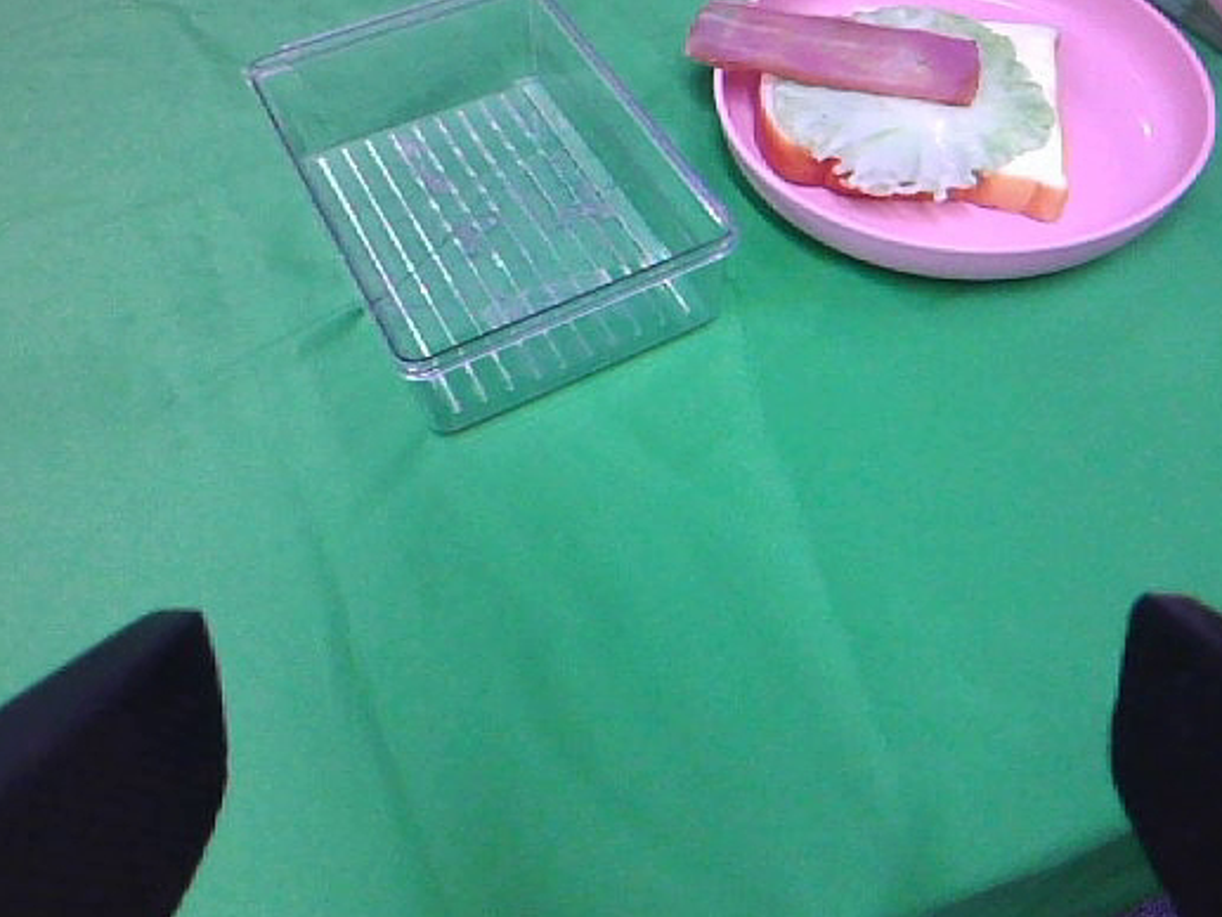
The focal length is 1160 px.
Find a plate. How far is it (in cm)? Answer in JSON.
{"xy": [1135, 88], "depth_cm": 52.6}
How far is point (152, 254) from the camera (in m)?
0.489
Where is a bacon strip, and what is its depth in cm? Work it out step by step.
Pixel: (736, 34)
Edge pixels: (691, 28), (978, 75)
Apparent size = sqrt((978 - 691)^2 + (75 - 28)^2) = 291 px
Real size: about 12.5 cm
Distance = focal length * real size / apparent size = 1160 * 12.5 / 291 = 49.8 cm
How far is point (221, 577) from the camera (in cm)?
39.6
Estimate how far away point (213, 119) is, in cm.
54.0
